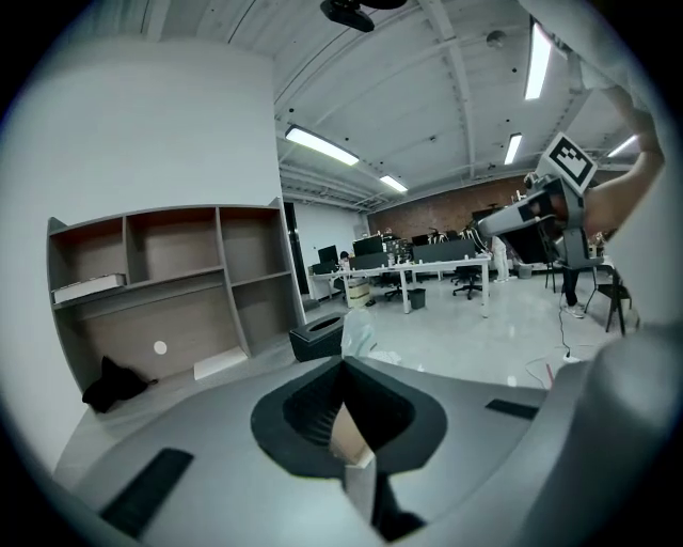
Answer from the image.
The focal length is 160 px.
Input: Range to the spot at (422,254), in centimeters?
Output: 215.3cm.
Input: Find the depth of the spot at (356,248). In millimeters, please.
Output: Around 3035mm.
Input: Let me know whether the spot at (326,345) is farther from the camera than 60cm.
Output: Nope
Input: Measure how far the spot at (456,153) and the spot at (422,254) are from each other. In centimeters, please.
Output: My estimate is 282.1cm.
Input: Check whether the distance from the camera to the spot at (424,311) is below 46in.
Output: Nope
